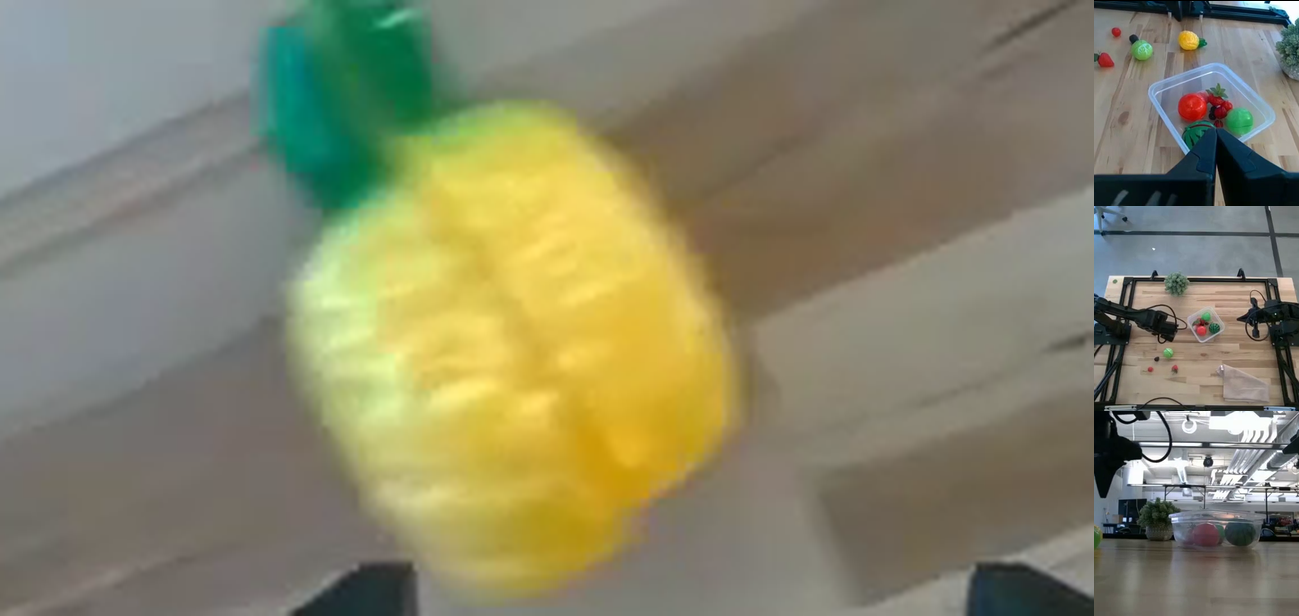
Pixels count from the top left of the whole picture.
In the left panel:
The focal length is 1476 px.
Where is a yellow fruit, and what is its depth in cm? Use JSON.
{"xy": [506, 337], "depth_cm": 16.4}
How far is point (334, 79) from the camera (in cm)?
18.2
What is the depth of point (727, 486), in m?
0.207
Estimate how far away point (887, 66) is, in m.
0.195
